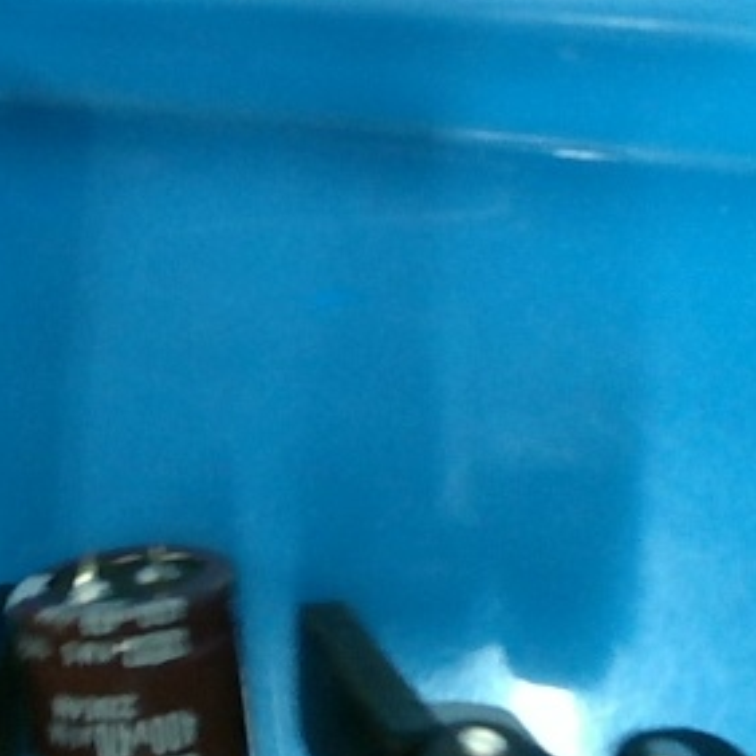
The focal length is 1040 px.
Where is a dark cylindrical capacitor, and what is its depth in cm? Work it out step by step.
Pixel: (127, 631)
Edge pixels: (31, 752), (244, 730)
Apparent size = √((244 − 31)² + (752 − 730)²) = 214 px
Real size ≈ 2.7 cm
Depth = focal length × real size ÷ apparent size = 1040 × 2.7 ÷ 214 = 13.1 cm
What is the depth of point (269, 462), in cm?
15.1
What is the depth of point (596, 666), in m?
0.146
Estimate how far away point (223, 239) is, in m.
0.150
